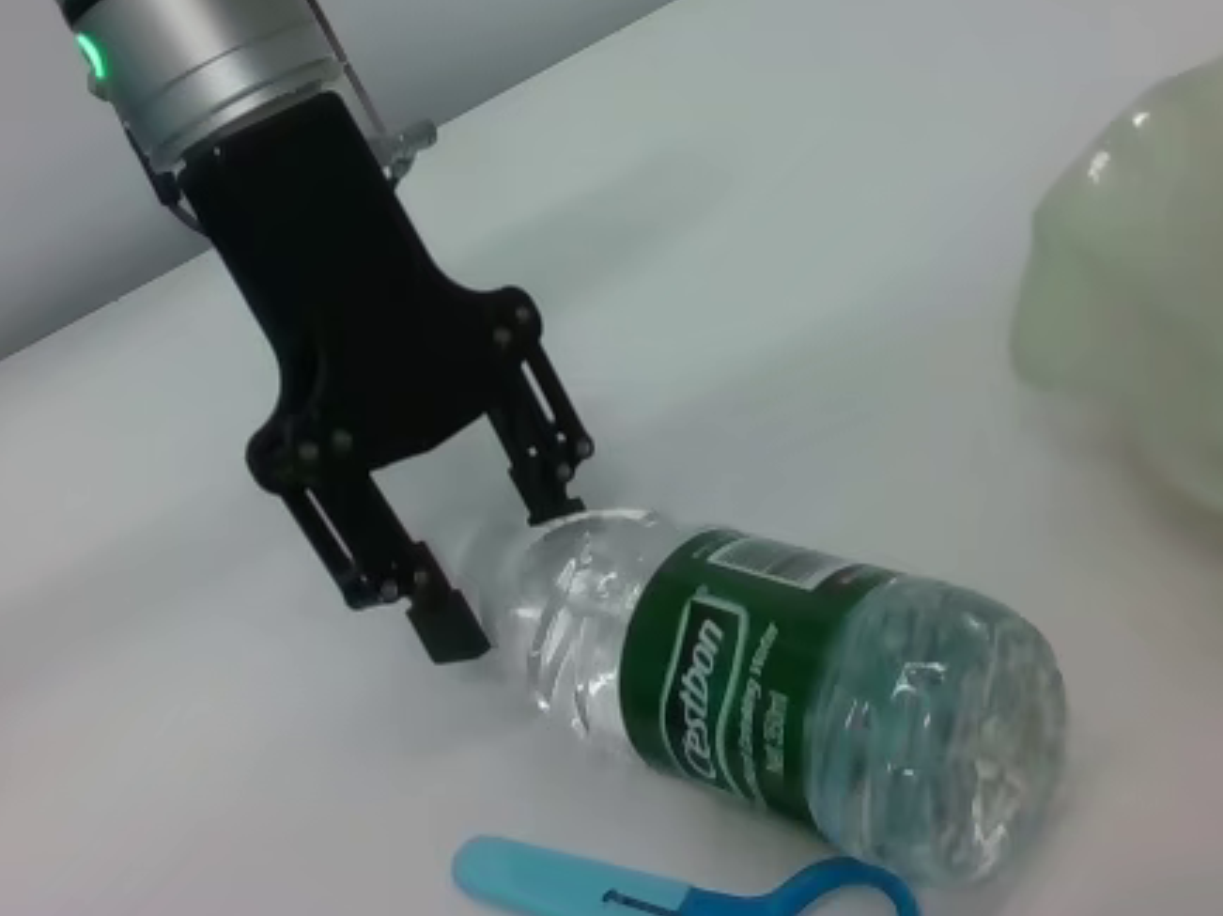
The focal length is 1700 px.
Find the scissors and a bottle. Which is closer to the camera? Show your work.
Scissors: pixel (553, 889), depth ~ 40.2 cm
Bottle: pixel (872, 706), depth ~ 34.7 cm
Compare the depths: 34.7 < 40.2
Answer: bottle
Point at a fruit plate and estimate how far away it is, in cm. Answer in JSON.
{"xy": [1184, 235], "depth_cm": 47.4}
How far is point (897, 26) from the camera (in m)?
0.733
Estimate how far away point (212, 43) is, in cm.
40.9
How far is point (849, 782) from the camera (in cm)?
34.7
